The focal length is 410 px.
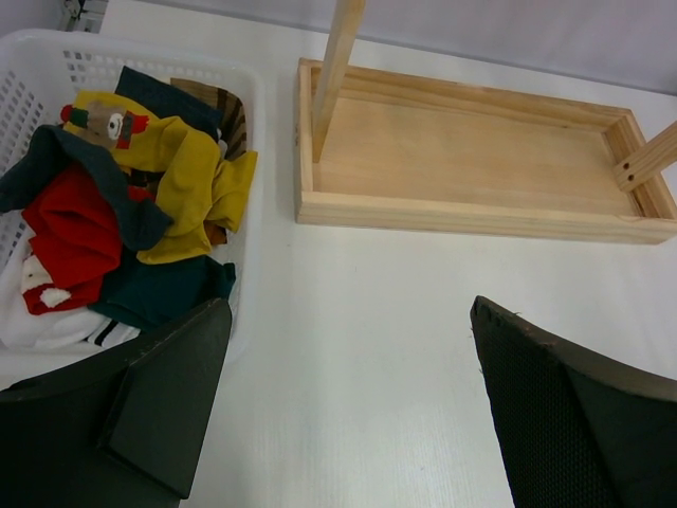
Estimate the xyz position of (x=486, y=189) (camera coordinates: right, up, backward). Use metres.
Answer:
(0.208, 0.095, -0.604)

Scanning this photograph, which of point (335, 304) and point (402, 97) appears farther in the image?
point (402, 97)

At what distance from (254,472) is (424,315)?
0.250 meters

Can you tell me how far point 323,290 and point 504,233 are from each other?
0.885 ft

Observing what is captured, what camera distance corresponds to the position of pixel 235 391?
1.356 feet

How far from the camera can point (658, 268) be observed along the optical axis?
0.619 metres

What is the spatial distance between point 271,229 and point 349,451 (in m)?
0.263

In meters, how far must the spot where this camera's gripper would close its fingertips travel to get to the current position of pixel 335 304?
0.331

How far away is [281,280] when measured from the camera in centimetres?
47.6

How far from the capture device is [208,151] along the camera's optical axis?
39.4cm

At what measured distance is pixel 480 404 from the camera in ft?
1.522

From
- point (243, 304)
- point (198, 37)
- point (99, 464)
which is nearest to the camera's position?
point (99, 464)

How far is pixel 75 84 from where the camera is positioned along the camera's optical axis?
1.525 ft

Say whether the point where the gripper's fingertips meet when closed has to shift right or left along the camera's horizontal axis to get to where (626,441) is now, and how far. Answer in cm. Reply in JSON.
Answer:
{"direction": "right", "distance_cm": 4.4}

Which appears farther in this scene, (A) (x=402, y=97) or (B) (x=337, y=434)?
(A) (x=402, y=97)

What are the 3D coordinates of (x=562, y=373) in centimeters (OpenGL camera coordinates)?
(4.5, -2.4, -8.5)

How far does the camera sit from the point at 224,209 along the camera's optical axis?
0.394 metres

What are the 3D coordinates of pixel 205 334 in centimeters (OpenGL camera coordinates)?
(-4.2, -2.5, -12.6)

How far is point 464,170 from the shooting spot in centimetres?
61.1

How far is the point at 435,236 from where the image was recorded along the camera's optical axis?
0.552 meters

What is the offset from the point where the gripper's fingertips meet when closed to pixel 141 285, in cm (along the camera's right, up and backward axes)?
(-19.2, -1.0, -23.7)

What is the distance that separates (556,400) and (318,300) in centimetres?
39.6

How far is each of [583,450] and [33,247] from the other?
0.439 m

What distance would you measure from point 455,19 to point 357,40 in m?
0.175

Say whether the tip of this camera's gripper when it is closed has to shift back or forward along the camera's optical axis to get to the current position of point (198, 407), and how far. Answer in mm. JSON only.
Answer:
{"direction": "back", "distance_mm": 30}

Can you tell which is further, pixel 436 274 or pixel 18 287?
pixel 436 274

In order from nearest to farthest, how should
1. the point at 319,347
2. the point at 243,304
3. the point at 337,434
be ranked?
1. the point at 243,304
2. the point at 337,434
3. the point at 319,347
